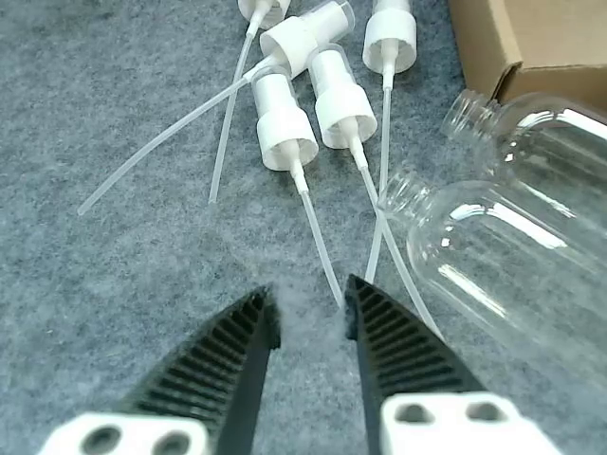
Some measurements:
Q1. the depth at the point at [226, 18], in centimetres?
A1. 20.6 centimetres.

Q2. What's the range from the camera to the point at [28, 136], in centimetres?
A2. 19.6 centimetres.

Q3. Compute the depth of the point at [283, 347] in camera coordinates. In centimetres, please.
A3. 15.5 centimetres.

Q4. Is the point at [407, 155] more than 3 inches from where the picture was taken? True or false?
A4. True.

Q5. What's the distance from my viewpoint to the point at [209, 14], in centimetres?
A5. 20.8 centimetres.

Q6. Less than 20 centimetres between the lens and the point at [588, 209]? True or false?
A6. True.

